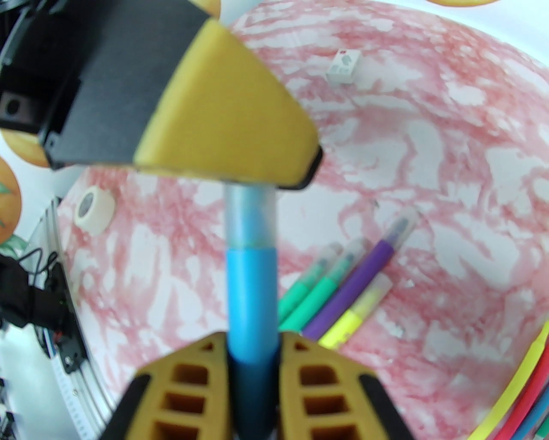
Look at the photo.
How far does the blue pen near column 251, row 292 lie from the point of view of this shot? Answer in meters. Depth: 0.075 m.
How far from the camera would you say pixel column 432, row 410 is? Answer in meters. About 0.130 m.
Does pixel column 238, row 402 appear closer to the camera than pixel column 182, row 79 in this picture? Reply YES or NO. NO
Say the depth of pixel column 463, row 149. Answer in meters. It's 0.206 m away.
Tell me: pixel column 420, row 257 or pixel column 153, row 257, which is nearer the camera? Pixel column 420, row 257.
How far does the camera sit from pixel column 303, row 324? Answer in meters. The camera is 0.199 m from pixel column 303, row 324.
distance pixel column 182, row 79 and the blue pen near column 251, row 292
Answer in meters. The distance is about 0.055 m.
